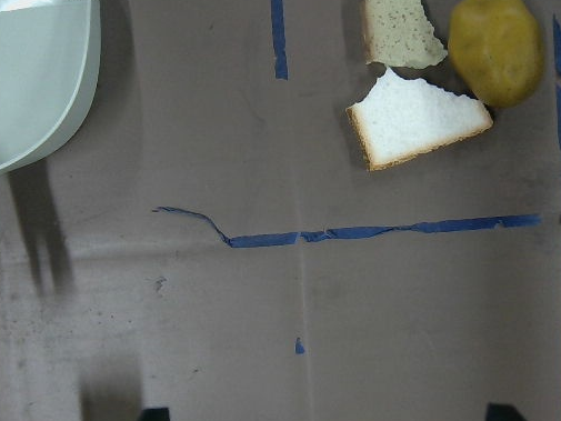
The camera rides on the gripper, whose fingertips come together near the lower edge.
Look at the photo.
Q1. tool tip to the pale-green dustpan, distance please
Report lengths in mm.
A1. 415

